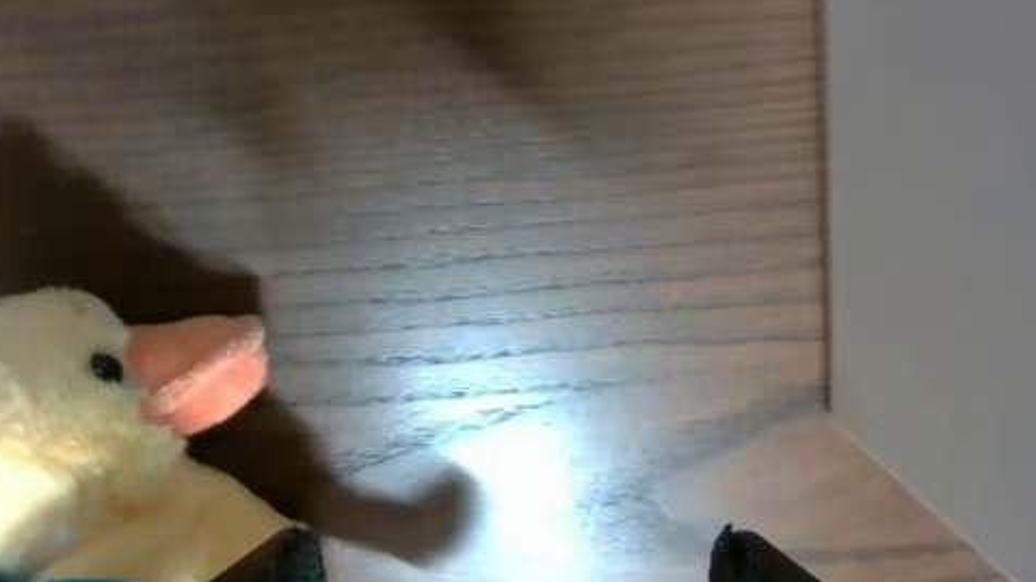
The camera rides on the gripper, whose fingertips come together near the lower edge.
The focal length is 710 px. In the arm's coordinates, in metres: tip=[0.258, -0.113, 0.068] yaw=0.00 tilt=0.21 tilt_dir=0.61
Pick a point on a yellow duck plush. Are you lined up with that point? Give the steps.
Yellow duck plush: at (7, 418)
Going straight down, the gripper lands at: (449, 347)
Offset right in the picture ~ -0.073 m
Offset up in the picture ~ 0.011 m (measured parallel to the ground, though from here the point appears below the landing spot)
Picture right, in the arm's axes = (cos(yaw), sin(yaw)) = (cos(0.00), sin(0.00)) = (1.000, 0.000)
Picture up, in the arm's axes = (-sin(yaw), cos(yaw)) = (0.000, 1.000)
Move = offset right * picture right + offset up * picture up = -0.073 * (1.000, 0.000) + 0.011 * (0.000, 1.000) = (-0.073, 0.011) m
New position = tip + move = (0.258, -0.113) + (-0.073, 0.011) = (0.185, -0.102) m
Length of the move = sqrt((-0.073)**2 + 0.011**2) = 0.074 m
Lined up (within 0.02 m)? 0.074 >= 0.02, so no
